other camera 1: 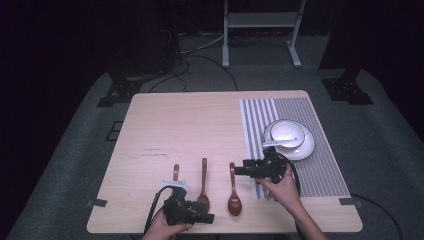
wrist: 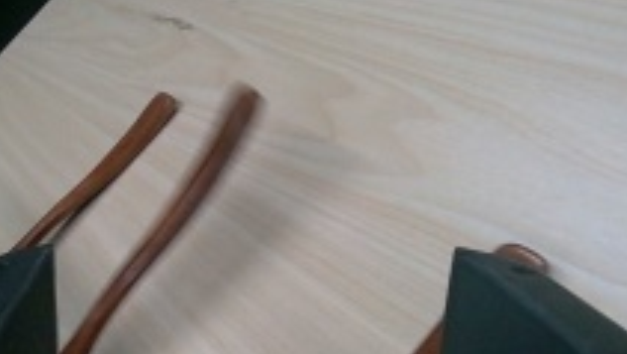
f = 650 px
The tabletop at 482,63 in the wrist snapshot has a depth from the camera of 24.1 cm.
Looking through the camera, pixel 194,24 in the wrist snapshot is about 35.5 cm away.
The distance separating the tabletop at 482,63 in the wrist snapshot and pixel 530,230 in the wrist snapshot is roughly 7.2 cm.
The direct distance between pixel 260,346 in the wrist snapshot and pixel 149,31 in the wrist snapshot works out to 23.3 cm.
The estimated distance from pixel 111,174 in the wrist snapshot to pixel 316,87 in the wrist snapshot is 10.5 cm.
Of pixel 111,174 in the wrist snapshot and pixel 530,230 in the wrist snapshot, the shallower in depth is pixel 530,230 in the wrist snapshot.
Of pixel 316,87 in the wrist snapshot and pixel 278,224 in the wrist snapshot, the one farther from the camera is pixel 316,87 in the wrist snapshot.
